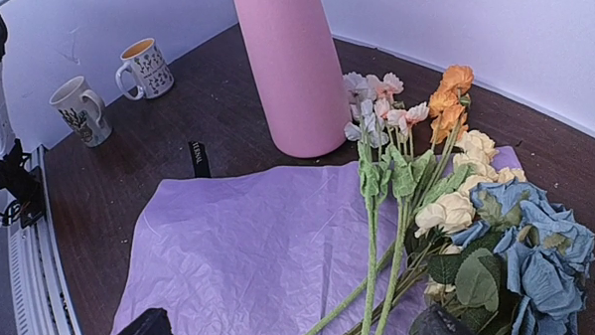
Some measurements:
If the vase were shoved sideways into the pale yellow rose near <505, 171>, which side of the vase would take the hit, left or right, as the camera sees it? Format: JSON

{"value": "right"}

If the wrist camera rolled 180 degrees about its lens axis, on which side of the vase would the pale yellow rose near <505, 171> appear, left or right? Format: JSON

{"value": "left"}

